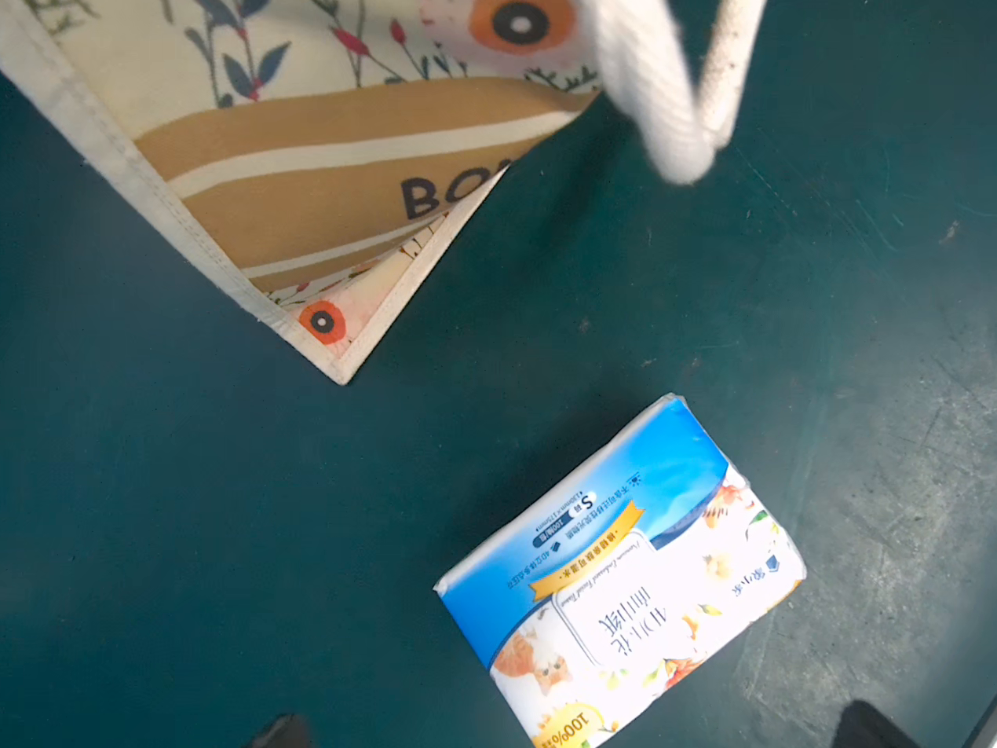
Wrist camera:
**Question:** gripper pushed 19 centimetres where it points... still short of the glossy floral pack near (x=637, y=568)? Yes or no?
**Answer:** No

**Question:** If the gripper were to line up with the canvas bag near (x=302, y=74), would it shift left or right?
**Answer:** Left

**Question:** need to line the fingers up with the glossy floral pack near (x=637, y=568), which way, left or right?
**Answer:** Right

**Question:** How far should the end effector advance along its axis to be level with the canvas bag near (x=302, y=74)? No need to be exact.
**Answer:** 10 centimetres

